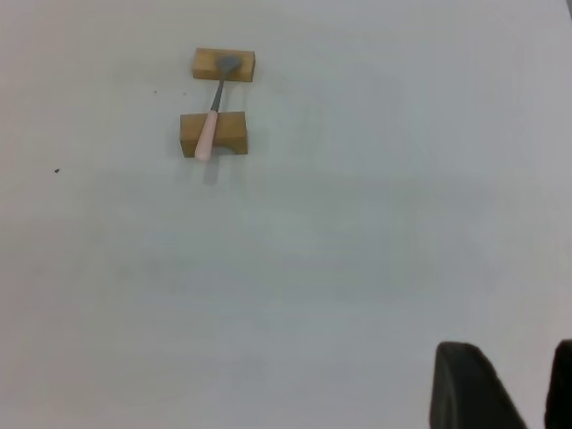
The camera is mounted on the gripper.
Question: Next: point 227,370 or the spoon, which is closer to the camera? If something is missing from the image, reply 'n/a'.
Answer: Point 227,370.

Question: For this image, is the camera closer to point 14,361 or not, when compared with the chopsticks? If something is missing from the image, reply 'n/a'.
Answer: n/a

